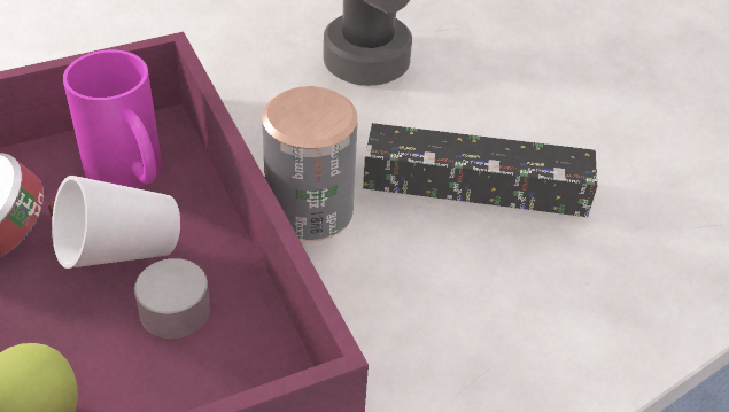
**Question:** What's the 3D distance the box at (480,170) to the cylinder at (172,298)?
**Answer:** 278 millimetres.

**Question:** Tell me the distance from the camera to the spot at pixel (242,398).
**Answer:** 558 millimetres.

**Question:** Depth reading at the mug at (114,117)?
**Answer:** 726 millimetres.

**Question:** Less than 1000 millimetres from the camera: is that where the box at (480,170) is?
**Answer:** Yes.

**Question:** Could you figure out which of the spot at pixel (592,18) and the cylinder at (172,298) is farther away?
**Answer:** The spot at pixel (592,18).

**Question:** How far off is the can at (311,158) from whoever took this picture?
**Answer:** 686 millimetres.

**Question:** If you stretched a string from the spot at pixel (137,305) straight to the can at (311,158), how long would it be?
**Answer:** 175 millimetres.

